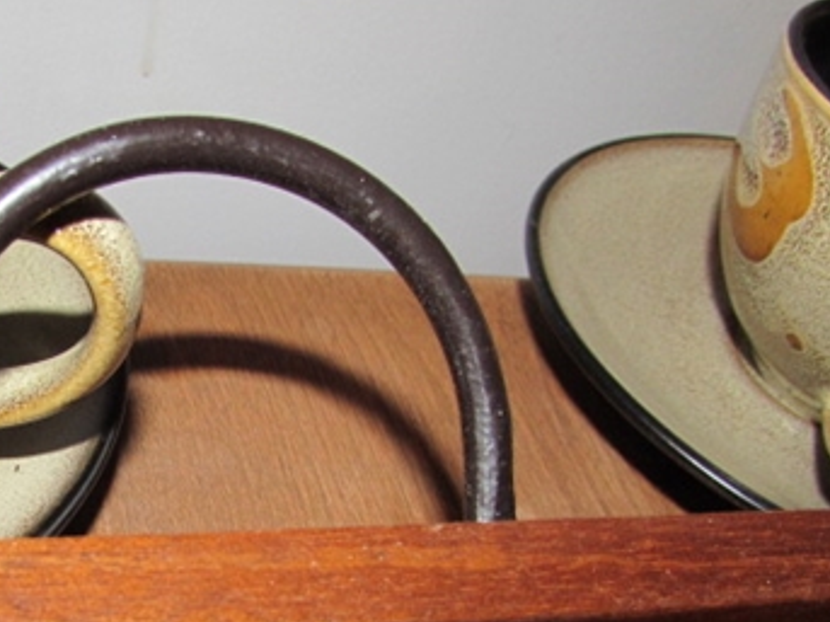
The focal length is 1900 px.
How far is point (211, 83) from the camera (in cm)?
43.1
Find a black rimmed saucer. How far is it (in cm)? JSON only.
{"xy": [669, 320], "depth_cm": 39.1}
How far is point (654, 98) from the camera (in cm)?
46.2
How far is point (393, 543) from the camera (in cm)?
27.7
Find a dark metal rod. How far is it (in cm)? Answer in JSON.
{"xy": [146, 160], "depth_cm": 28.7}
